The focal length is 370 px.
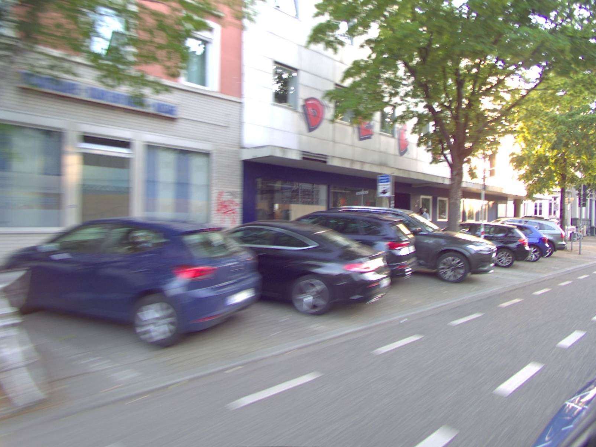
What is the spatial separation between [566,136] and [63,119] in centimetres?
1988

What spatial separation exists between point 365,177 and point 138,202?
9.84m

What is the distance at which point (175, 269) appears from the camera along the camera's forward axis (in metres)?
4.22

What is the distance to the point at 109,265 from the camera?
14.7 ft

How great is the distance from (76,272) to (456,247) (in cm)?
827

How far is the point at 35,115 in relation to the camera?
26.7ft

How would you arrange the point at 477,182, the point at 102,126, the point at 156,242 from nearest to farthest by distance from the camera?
the point at 156,242
the point at 102,126
the point at 477,182

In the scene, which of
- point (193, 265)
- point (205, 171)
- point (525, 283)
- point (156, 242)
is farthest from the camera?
point (205, 171)

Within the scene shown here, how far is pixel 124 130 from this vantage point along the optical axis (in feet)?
31.1

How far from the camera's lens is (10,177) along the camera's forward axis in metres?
7.87

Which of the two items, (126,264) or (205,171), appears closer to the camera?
(126,264)

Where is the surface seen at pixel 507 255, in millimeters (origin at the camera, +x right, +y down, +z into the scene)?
(6988, 1022, 12750)

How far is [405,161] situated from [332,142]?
5.29 metres

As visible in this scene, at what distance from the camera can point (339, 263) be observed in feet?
18.9

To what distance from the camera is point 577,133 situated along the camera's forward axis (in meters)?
17.3

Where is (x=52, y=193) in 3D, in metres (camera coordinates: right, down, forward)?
(-5.83, -0.70, 8.52)

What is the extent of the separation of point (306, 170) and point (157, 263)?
33.3 ft

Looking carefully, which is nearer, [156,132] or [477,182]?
[156,132]

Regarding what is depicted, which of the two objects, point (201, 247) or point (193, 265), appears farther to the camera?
point (201, 247)

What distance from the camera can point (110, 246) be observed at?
4.71m

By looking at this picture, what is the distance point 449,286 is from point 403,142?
1091cm

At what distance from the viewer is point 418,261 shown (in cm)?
863

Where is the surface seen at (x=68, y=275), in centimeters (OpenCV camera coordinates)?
(-300, 65, 470)
